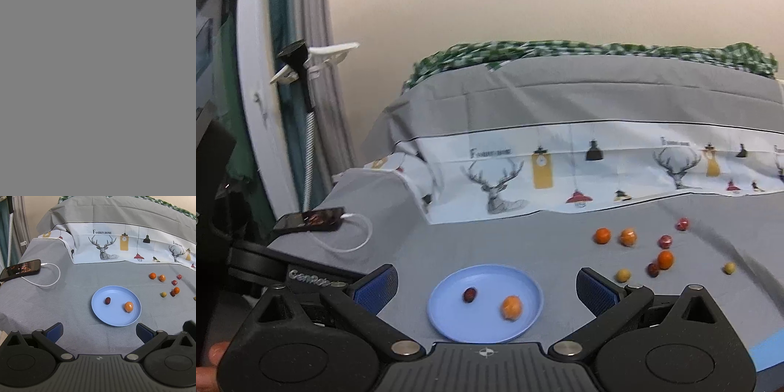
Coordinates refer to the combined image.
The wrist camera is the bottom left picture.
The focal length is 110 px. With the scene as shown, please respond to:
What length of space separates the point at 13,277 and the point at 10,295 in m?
0.075

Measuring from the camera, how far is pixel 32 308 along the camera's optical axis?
0.875ft

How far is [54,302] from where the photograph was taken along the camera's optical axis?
35.4 cm

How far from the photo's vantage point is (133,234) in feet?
2.182

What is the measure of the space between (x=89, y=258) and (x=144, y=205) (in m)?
0.558

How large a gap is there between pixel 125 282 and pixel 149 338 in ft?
1.557

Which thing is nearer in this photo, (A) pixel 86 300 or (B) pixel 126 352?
(B) pixel 126 352

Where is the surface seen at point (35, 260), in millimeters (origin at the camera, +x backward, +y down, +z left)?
(-352, -124, 230)

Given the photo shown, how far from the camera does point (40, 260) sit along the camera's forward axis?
1.157ft

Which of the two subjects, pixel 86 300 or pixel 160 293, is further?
pixel 160 293

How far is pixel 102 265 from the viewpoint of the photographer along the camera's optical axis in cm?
64.0

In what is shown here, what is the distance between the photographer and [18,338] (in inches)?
2.74

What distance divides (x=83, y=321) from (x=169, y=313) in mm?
376

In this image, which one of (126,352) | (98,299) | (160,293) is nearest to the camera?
(126,352)

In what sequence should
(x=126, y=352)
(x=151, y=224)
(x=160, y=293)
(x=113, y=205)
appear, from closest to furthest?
1. (x=126, y=352)
2. (x=160, y=293)
3. (x=113, y=205)
4. (x=151, y=224)

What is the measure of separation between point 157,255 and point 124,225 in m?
0.338

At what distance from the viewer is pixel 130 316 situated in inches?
16.13

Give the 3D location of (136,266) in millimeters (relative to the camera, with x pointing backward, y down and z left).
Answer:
(-649, -169, -238)

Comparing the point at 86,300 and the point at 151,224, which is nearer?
the point at 86,300

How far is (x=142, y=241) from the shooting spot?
0.691 meters

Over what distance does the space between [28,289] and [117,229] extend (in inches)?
25.58

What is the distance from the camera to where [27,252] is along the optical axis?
0.436 meters

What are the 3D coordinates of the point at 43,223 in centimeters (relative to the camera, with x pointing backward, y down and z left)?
(-61.5, -50.2, 39.3)
